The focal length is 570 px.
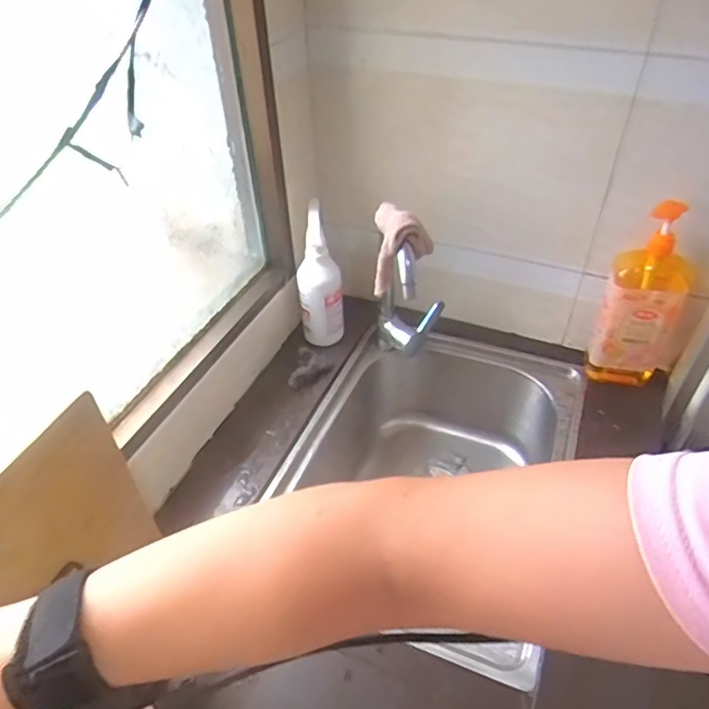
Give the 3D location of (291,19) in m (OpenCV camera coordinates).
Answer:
(-0.084, -0.448, 0.766)

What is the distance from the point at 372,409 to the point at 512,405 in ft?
0.836

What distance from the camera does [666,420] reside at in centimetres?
93.0

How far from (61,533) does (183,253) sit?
2.141 feet

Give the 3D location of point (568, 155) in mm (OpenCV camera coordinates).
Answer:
(303, -282, 805)

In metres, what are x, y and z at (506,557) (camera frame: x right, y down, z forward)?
(0.056, 0.074, 0.207)

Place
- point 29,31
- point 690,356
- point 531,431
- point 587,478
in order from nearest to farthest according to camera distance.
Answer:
point 587,478
point 29,31
point 690,356
point 531,431

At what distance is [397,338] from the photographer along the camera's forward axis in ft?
3.142

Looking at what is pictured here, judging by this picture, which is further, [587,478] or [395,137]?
[395,137]

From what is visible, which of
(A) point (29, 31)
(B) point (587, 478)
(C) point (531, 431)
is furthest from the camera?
(C) point (531, 431)

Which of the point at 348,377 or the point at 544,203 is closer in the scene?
the point at 544,203

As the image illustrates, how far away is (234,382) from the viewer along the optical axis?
2.975 ft

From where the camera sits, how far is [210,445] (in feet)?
2.719

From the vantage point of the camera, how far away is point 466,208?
0.884m

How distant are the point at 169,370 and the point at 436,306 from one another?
1.476 feet

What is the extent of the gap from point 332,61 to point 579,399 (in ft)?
2.109

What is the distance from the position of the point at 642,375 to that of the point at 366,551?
0.822 metres

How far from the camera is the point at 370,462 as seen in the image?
1.122m

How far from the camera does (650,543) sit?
0.597ft

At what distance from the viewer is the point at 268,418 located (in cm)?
85.2

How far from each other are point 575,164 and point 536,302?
0.782ft

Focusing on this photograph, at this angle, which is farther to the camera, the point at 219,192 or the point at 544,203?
the point at 219,192

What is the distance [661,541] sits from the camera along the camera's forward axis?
18.0cm
